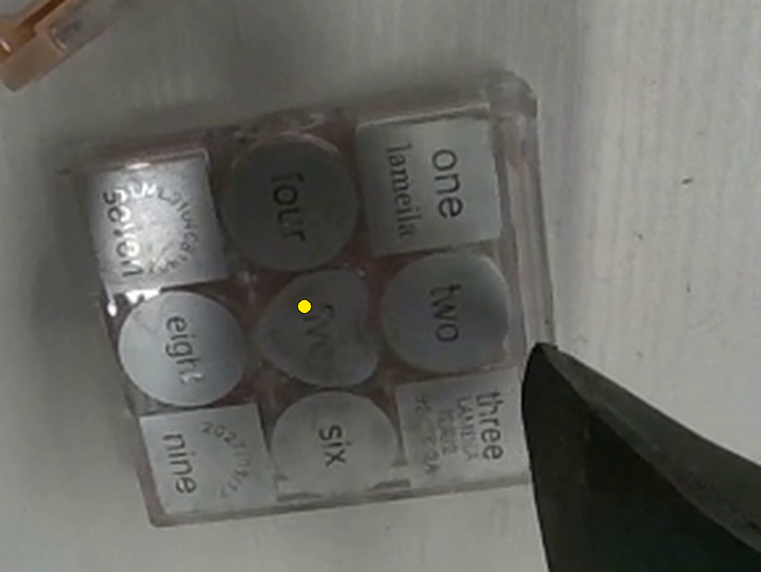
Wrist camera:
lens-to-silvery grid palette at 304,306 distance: 0.158 meters
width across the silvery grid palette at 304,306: 0.067 meters
